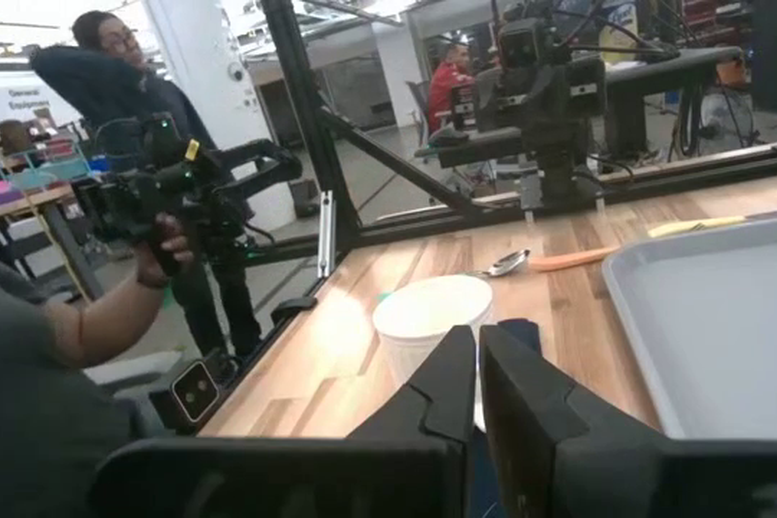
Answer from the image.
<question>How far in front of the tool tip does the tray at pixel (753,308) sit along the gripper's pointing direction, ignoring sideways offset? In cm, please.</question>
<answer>25.7 centimeters</answer>
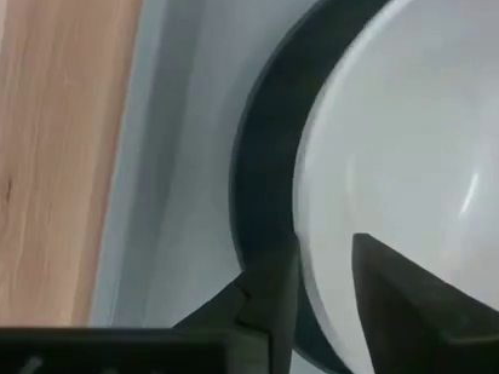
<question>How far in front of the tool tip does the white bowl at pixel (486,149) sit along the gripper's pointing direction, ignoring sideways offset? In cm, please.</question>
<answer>7.0 centimeters</answer>
